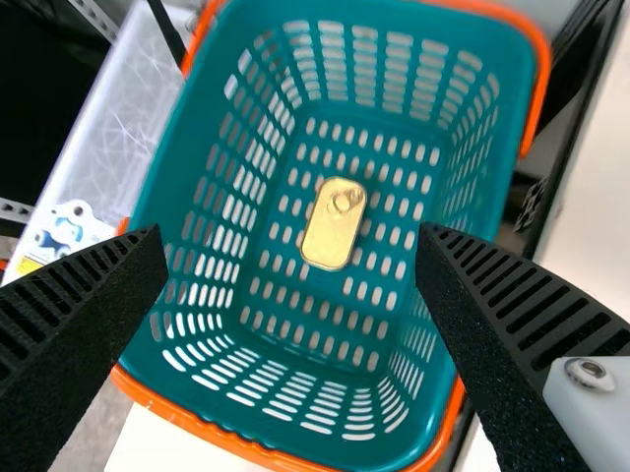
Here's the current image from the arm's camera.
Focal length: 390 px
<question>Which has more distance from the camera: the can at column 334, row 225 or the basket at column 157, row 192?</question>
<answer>The can</answer>
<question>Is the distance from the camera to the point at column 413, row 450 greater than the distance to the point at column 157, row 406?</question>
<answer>Nope</answer>
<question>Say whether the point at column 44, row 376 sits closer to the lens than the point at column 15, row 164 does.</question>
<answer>Yep</answer>
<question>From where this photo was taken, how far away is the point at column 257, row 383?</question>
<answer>About 36.4 centimeters</answer>
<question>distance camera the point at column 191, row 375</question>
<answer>About 33.4 centimeters</answer>
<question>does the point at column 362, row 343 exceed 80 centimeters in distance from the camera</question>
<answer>Nope</answer>
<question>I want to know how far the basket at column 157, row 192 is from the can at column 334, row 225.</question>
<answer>About 19.5 centimeters</answer>
